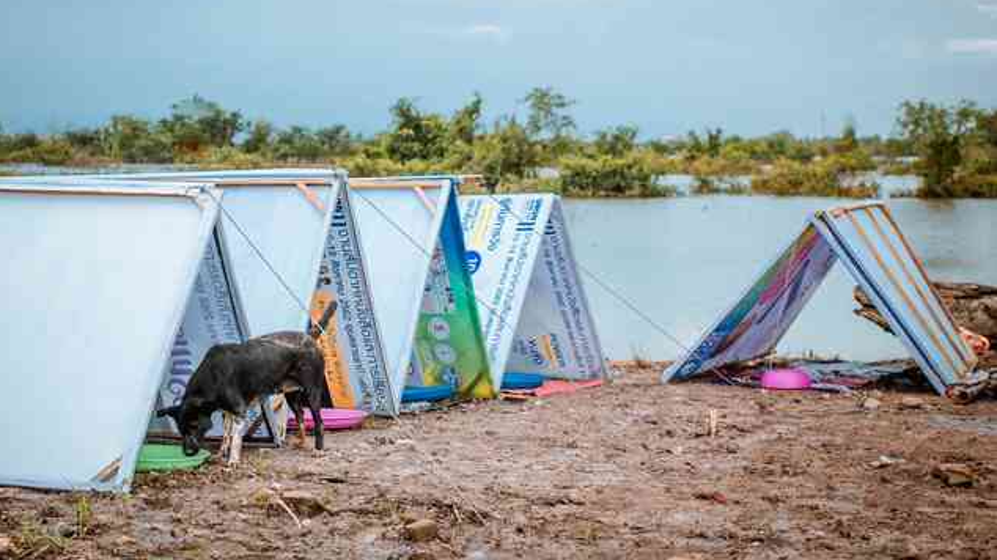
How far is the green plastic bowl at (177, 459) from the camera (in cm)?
620.3
